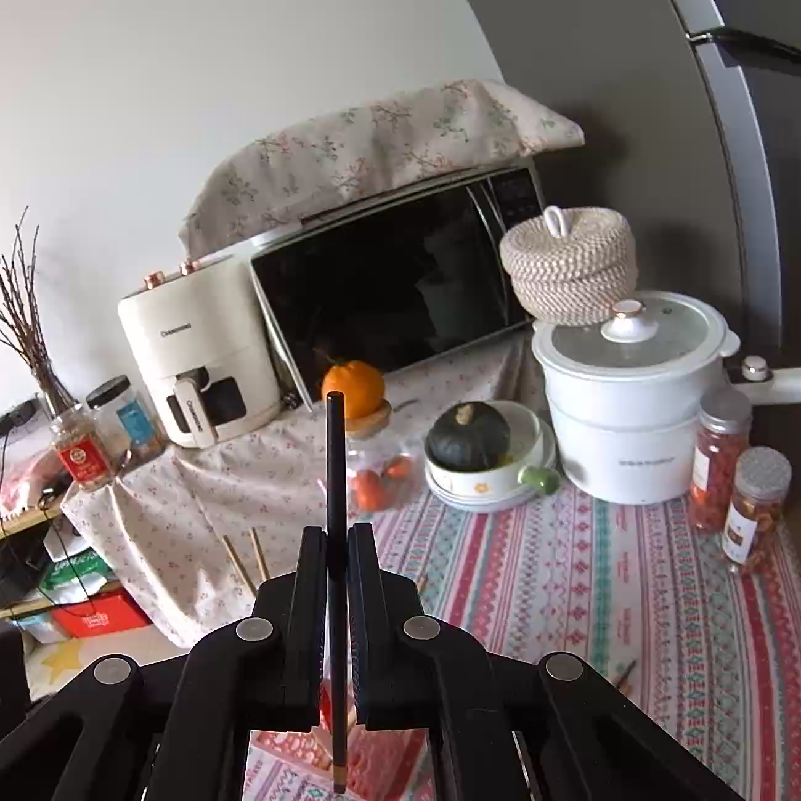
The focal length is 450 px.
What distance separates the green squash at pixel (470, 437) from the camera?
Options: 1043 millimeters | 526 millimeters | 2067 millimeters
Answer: 526 millimeters
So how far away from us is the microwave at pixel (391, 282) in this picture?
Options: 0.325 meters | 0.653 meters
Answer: 0.653 meters
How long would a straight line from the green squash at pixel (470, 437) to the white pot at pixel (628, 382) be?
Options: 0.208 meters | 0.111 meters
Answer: 0.208 meters
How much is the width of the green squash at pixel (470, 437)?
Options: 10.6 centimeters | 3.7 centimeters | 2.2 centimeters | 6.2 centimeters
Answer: 10.6 centimeters
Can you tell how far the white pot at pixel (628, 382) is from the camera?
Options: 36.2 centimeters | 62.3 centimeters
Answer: 36.2 centimeters
